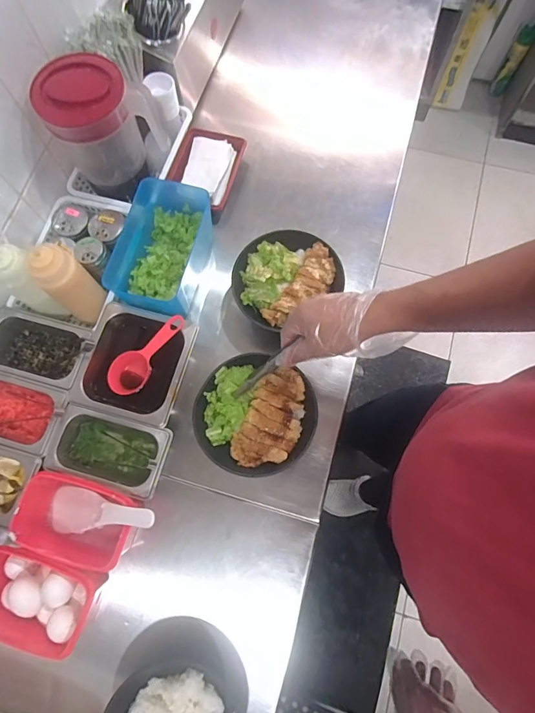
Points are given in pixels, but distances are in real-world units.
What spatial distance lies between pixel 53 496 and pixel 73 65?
0.660 metres

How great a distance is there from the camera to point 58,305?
66.2 cm

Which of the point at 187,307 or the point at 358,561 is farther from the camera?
the point at 358,561

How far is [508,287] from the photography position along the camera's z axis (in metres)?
0.383

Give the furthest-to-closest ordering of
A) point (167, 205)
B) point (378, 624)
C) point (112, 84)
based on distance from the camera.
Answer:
1. point (378, 624)
2. point (167, 205)
3. point (112, 84)

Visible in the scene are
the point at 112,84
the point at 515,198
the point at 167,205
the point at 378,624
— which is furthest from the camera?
the point at 515,198

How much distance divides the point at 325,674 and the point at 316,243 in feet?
4.254

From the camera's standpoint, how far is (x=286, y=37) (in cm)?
101.0

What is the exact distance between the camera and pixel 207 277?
750mm

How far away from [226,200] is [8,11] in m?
0.395

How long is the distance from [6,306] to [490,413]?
725 mm

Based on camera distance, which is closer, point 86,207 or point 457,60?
point 86,207

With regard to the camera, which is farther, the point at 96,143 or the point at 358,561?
the point at 358,561

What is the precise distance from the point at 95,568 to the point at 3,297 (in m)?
0.481

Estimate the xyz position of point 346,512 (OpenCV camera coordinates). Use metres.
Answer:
(0.259, 0.511, 1.306)

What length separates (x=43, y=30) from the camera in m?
0.602

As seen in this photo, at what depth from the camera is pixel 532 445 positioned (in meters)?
0.274

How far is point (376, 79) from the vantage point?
99.6 centimetres

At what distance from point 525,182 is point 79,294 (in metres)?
1.793

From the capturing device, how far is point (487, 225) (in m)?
1.539

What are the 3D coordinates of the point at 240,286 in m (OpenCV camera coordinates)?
(-0.045, -0.118, 0.672)

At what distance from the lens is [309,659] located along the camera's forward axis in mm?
1238

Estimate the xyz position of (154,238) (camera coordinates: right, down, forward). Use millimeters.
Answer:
(-209, -219, 739)
